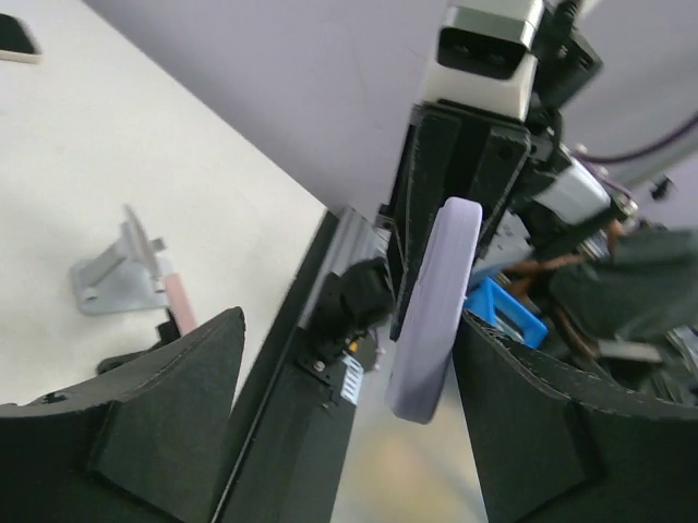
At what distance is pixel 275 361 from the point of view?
579 millimetres

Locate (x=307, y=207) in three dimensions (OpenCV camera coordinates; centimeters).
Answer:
(-8.3, -11.3, 79.8)

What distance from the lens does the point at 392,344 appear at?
2.463 ft

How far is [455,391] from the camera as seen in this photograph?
0.803 m

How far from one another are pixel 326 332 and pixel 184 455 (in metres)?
0.544

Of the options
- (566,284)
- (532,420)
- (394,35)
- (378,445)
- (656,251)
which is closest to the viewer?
(532,420)

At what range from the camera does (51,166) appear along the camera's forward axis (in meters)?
0.505

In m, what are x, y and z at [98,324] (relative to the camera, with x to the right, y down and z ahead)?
(-0.268, 0.059, 0.449)

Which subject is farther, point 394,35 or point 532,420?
point 394,35

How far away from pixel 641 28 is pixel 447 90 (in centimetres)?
62.3

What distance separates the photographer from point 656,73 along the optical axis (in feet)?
2.223

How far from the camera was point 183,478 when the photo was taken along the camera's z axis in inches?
3.81

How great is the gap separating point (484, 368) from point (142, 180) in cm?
58.7

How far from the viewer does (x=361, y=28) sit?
672 mm

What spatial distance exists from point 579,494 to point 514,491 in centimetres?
2.8

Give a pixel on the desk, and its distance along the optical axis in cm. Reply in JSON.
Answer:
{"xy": [196, 185], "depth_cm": 64.3}

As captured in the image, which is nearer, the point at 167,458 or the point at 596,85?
the point at 167,458

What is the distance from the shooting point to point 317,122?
0.784 meters
